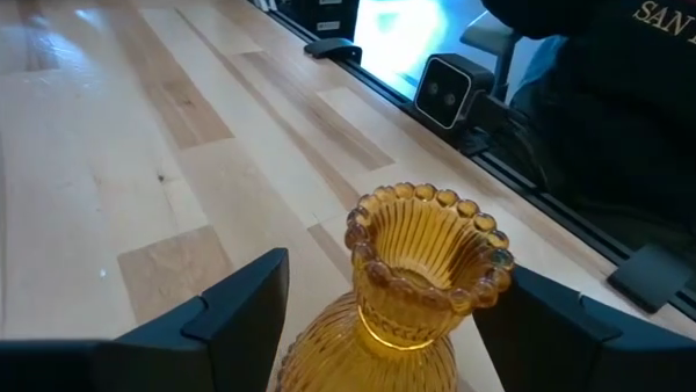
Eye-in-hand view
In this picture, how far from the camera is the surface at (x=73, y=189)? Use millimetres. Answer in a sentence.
From the lens, the surface at (x=73, y=189) is about 218 millimetres away.
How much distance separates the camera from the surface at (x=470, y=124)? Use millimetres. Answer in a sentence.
The surface at (x=470, y=124) sits 295 millimetres from the camera.
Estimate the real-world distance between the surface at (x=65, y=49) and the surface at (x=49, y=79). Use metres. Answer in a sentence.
The vector from the surface at (x=65, y=49) to the surface at (x=49, y=79) has a length of 0.065 metres.
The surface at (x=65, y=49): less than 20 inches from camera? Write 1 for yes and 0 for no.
1
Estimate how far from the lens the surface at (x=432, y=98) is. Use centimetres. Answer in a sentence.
The range from the camera to the surface at (x=432, y=98) is 30.2 centimetres.
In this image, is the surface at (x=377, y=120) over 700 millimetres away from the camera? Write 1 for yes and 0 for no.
0
